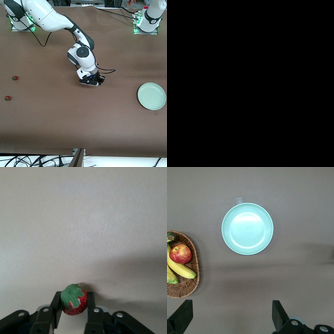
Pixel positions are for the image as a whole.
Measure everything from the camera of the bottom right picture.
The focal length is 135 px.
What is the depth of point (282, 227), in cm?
53.4
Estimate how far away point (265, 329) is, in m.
0.597
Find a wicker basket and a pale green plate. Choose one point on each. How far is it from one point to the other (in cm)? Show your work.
Wicker basket: pixel (181, 290), depth ≈ 57.3 cm
Pale green plate: pixel (247, 228), depth ≈ 53.5 cm
Difference in the image plane ≈ 37.8 cm
Depth difference = 57.3 - 53.5 = 3.8 cm
Straight-line distance = sqrt(difference in the image plane^2 + depth difference^2) = sqrt(37.8^2 + 3.8^2) = 38.0 cm
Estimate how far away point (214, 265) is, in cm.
56.6
